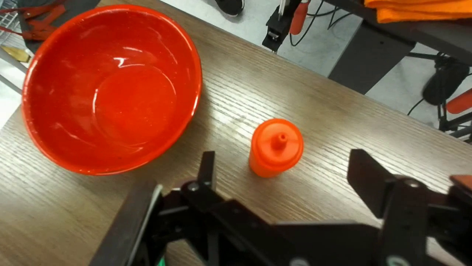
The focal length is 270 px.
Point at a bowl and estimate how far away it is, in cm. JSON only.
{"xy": [112, 87], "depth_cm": 29.4}
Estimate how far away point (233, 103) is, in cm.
29.7
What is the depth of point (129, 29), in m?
0.279
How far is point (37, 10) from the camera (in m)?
1.030
